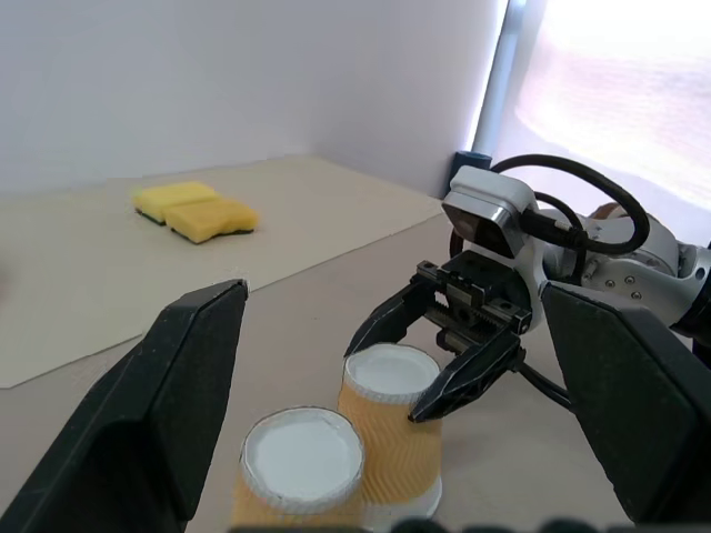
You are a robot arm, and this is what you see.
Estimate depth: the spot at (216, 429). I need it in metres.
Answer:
Approx. 0.081 metres
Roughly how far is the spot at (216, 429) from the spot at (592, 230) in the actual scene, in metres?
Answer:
Approx. 0.280 metres
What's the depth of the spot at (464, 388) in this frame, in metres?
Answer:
Approx. 0.222 metres
